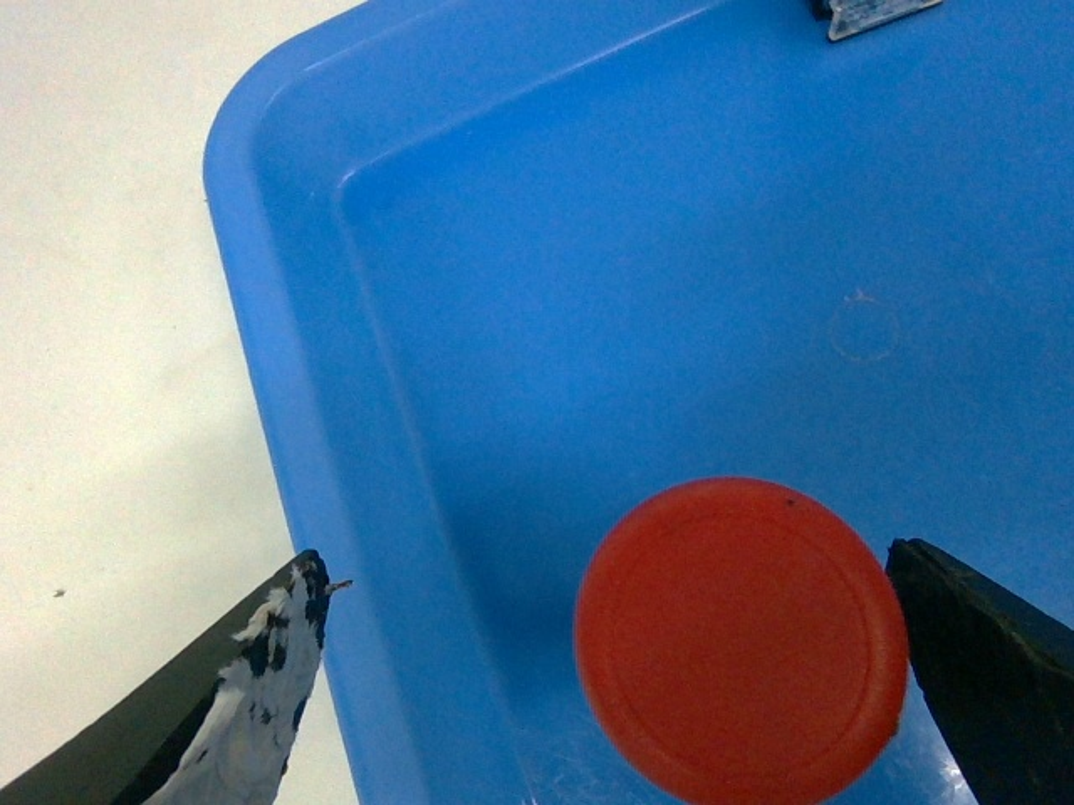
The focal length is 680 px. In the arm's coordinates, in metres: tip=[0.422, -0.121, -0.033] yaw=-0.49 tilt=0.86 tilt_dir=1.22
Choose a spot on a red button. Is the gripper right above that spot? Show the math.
Red button: pixel (742, 638)
Where the gripper would land: (609, 572)
Offset right in the image ≈ 0.016 m
Offset up in the image ≈ -0.009 m
Image right, in the arm's axes = (cos(yaw), sin(yaw)) = (cos(-0.49), sin(-0.49)) = (0.882, -0.471)
Image up, in the arm's axes = (-sin(yaw), cos(yaw)) = (0.471, 0.882)
Move = offset right × image right + offset up × image up = 0.016 × (0.882, -0.471) + (-0.009) × (0.471, 0.882) = (0.010, -0.015) m
New position = tip + move = (0.422, -0.121) + (0.010, -0.015) = (0.432, -0.136) m
Length of the move = √(0.010² + (-0.015)²) = 0.018 m
Lined up (within 0.02 m)? 0.018 < 0.02, so yes
